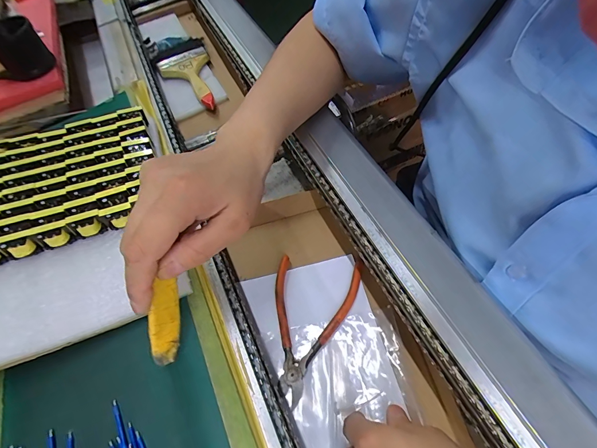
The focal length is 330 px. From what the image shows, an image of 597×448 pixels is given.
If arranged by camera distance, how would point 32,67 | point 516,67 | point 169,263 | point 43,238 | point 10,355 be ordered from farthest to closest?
point 32,67, point 43,238, point 10,355, point 169,263, point 516,67

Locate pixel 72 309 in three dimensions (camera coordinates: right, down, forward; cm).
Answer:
(-16.8, 6.3, 24.7)

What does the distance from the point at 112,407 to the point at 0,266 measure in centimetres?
14.9

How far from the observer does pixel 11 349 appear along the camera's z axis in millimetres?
229

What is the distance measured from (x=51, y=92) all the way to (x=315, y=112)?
350mm

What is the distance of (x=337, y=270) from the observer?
37.7 cm

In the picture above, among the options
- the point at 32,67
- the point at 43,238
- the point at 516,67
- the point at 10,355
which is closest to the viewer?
the point at 516,67

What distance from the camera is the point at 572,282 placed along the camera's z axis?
0.197 m

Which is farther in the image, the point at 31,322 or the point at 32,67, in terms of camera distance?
the point at 32,67

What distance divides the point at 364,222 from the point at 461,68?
0.134 meters

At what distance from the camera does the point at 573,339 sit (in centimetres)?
20.4

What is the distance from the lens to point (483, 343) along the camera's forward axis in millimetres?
217

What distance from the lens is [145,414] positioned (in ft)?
0.739

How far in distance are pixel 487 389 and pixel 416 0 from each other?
0.853 ft

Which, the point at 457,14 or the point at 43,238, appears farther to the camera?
the point at 43,238

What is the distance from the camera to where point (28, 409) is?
0.239 metres

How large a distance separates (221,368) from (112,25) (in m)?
0.576

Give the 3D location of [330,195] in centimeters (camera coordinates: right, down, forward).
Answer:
(3.1, -2.7, 31.3)

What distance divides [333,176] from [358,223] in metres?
0.053

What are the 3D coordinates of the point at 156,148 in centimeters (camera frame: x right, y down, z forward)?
(-15.0, -8.0, 34.9)

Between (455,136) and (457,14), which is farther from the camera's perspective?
(455,136)

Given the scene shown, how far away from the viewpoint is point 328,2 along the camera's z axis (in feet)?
0.987

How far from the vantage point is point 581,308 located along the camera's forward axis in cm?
19.7
